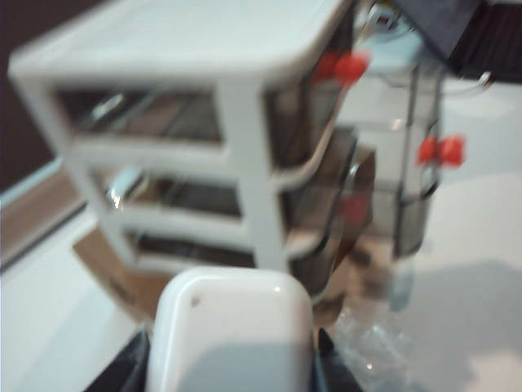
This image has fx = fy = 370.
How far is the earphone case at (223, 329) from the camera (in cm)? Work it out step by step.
Real size ≈ 3.9 cm
Edges: (152, 329), (312, 329)
Apparent size = 312 - 152 = 160 px
Distance = focal length * real size / apparent size = 370 * 3.9 / 160 = 9.0 cm
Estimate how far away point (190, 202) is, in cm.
23.8
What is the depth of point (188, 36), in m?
0.183
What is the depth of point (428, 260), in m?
0.361
